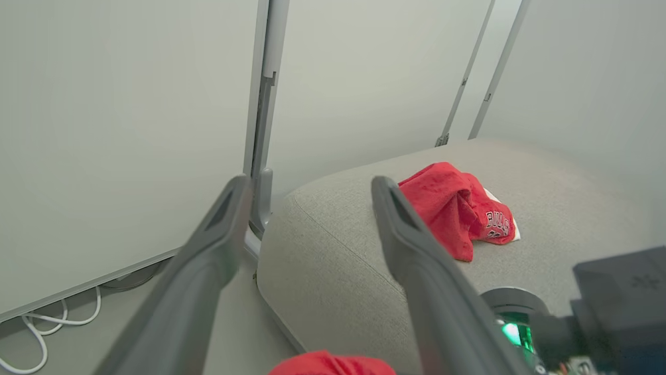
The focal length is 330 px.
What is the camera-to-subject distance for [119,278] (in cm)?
74.1

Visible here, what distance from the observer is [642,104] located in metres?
1.01

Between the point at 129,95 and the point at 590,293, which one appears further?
the point at 129,95

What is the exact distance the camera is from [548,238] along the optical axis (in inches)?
22.15

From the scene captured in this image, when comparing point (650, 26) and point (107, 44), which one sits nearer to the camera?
point (107, 44)

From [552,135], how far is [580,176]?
396 mm

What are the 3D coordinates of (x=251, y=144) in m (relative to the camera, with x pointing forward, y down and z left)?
(0.777, -0.105, 0.199)

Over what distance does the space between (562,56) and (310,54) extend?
38.26 inches

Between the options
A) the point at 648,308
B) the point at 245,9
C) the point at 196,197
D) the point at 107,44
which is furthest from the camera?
the point at 196,197

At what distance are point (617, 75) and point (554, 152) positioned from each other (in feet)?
1.01

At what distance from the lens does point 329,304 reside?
50.1 centimetres

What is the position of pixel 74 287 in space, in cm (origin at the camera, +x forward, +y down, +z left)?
(62.4, 19.9, 51.0)

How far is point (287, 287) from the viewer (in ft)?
1.90

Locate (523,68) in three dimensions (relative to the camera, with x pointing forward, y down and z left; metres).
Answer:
(1.246, -0.466, -0.749)

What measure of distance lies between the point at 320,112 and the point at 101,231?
1.913ft

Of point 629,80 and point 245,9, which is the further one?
point 629,80

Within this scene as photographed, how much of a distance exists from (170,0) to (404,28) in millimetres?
706

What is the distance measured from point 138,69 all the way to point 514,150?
3.383 feet

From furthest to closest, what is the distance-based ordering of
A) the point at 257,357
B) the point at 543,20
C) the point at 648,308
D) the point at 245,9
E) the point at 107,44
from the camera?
the point at 543,20, the point at 257,357, the point at 245,9, the point at 107,44, the point at 648,308

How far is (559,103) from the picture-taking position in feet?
3.87

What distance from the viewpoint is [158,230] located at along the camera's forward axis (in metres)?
0.71

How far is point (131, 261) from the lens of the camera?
691 mm

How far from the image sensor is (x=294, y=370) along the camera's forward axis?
0.14 m
